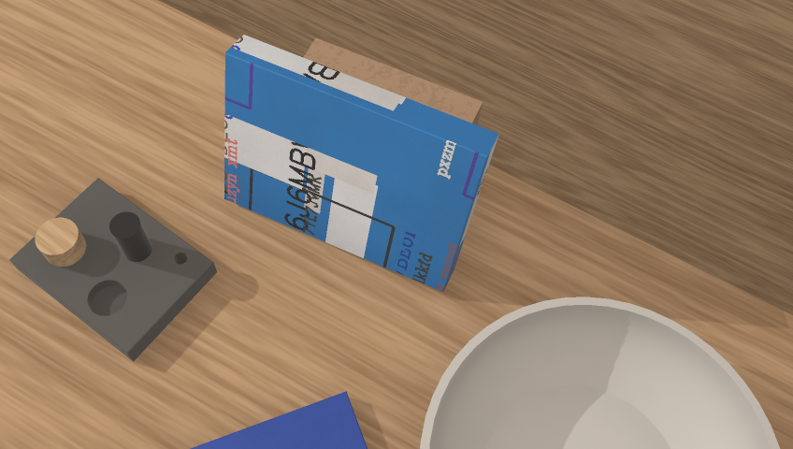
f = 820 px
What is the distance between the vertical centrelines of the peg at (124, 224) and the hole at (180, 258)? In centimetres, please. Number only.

2.4

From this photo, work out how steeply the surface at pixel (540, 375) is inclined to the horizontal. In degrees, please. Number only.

29

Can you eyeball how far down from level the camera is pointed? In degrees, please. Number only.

62

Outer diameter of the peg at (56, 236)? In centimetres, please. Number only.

2.2

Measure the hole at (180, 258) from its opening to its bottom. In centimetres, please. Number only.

1.2

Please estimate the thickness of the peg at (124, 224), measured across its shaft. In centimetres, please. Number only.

1.5

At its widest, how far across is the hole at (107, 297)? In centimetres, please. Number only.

2.0

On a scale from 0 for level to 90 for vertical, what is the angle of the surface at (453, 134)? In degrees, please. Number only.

16

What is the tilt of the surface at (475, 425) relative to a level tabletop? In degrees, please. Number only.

32

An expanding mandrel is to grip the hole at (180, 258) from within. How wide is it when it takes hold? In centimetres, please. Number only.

0.7

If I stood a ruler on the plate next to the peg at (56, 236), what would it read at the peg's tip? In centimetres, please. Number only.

1.4

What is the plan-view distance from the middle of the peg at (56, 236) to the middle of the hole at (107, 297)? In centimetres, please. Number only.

3.8

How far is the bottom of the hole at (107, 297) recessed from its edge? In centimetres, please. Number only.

0.8

